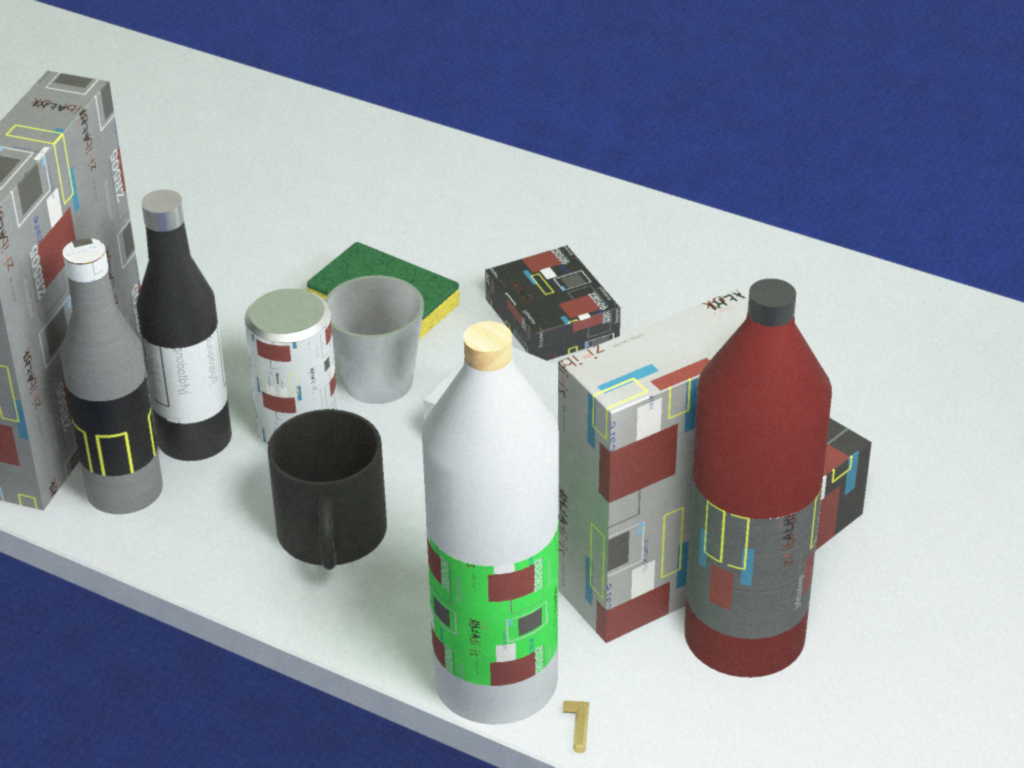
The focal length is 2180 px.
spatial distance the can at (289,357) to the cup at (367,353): 0.3 feet.
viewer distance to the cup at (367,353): 5.7 feet.
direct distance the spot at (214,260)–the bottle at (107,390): 1.2 feet.
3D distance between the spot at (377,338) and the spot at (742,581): 1.3 feet.
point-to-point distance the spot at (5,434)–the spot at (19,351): 0.3 feet.
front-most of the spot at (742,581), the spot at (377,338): The spot at (742,581).
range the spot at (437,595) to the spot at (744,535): 0.7 feet.
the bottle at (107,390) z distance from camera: 5.3 feet.
